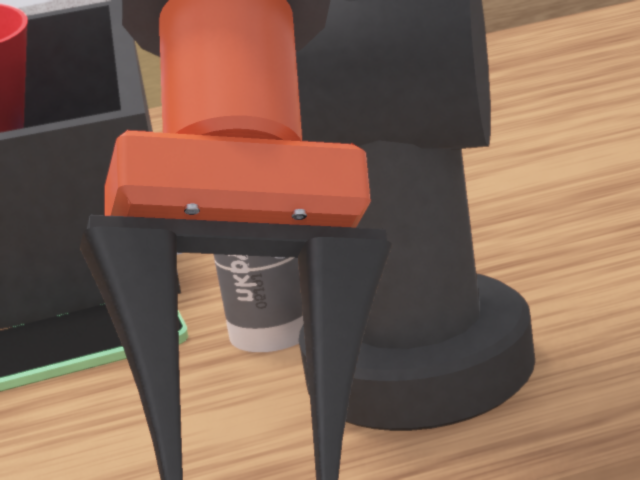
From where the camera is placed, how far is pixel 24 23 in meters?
1.09

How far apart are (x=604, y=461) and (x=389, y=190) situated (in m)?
0.16

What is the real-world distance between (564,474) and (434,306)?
0.11m

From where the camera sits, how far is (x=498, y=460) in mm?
744

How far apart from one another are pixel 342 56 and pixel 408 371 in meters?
0.16

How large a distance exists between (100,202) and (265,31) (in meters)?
0.45

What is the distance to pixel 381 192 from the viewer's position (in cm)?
75.4

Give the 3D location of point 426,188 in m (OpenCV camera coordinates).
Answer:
(0.052, -0.025, 0.756)

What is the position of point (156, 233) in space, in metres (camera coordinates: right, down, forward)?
(-0.050, -0.002, 0.478)

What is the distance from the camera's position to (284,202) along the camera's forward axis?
0.49 m

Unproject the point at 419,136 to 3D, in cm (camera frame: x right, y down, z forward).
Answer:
(4.7, -4.9, 73.8)

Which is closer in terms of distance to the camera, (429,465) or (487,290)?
(429,465)

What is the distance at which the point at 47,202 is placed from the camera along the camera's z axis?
3.080 ft

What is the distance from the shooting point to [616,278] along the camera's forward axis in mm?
904

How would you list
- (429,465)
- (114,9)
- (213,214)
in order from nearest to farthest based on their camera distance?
(213,214) < (429,465) < (114,9)

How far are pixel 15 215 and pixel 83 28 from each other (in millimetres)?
293

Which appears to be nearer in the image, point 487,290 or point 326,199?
point 326,199

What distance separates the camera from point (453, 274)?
78.0cm

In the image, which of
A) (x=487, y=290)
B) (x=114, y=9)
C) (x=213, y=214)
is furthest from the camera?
(x=114, y=9)

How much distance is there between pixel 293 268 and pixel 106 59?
1.296ft

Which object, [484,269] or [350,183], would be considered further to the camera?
[484,269]

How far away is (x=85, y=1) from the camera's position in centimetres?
542.5

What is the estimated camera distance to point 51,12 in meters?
1.19
